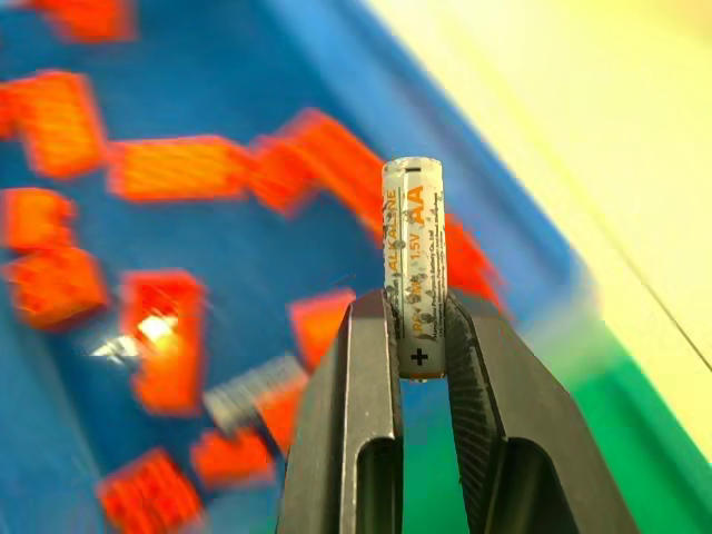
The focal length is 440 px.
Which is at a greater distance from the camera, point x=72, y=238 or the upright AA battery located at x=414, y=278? point x=72, y=238
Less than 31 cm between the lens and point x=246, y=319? Yes.
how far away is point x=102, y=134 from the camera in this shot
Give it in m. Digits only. 0.223
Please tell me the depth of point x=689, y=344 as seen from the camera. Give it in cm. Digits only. 21.8
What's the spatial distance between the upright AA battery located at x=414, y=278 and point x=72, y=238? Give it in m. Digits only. 0.177
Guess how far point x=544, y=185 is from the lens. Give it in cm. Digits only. 23.9
